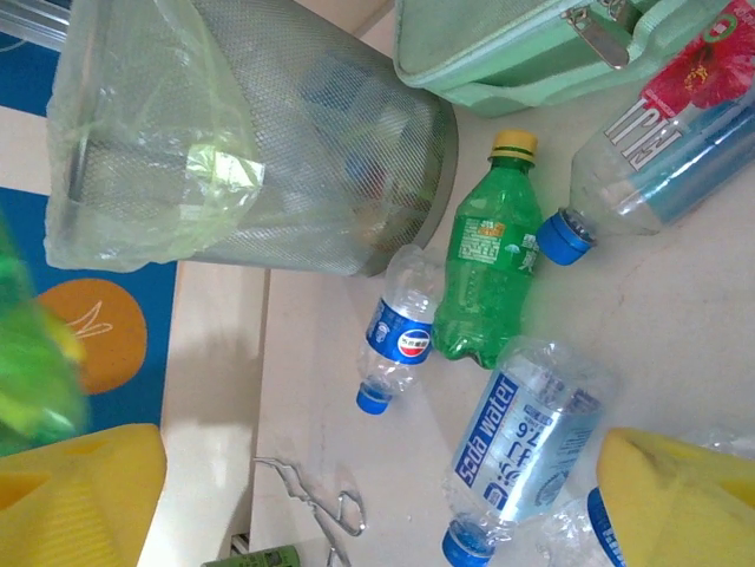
> Which way should the wrist camera pan, right or left, to push the green bottle seen at [491, 256] out of the image soonest?
Left
> Would nudging the camera leftward bring the green bottle seen at [491, 256] closer to the middle of the view?
No
> Suppose the image were accidentally flipped left-to-right. On which side of centre would the yellow cap seen at [512, 142] then be, left or right?
Left
